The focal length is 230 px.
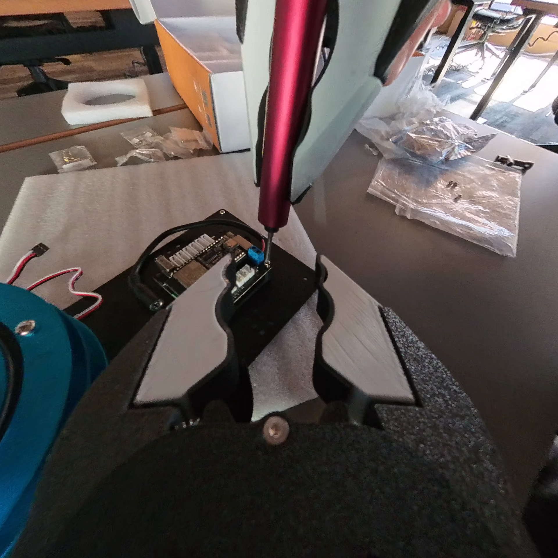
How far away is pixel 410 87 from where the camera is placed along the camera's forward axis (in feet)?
1.23

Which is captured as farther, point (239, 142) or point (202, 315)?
point (239, 142)

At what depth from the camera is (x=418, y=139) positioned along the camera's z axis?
1.092ft

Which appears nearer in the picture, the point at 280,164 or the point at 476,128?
the point at 280,164

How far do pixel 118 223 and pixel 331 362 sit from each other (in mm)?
256

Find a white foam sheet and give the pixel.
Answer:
(121,211)

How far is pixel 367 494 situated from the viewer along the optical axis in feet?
0.14

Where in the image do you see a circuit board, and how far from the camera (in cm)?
[199,262], 16.8 cm

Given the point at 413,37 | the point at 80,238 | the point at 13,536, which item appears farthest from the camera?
the point at 80,238

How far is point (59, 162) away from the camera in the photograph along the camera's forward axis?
29.1cm

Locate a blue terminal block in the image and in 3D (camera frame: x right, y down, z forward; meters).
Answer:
(256,253), at (-0.017, -0.019, 0.179)

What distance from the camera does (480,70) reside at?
9.767 ft

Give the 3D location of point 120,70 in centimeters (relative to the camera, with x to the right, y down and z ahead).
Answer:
(-155.2, -203.7, 228.7)

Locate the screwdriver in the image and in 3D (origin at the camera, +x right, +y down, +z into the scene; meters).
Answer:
(284, 105), at (0.002, -0.078, 0.105)

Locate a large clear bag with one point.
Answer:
(447,199)

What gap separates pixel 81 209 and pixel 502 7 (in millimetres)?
4459

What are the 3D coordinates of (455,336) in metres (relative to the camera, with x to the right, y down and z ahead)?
(0.145, 0.047, 0.192)

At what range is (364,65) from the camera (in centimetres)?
9.0

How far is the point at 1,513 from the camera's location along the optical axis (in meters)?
0.07

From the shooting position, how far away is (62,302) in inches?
7.28

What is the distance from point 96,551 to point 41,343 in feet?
0.29

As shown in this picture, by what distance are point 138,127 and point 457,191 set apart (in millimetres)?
458
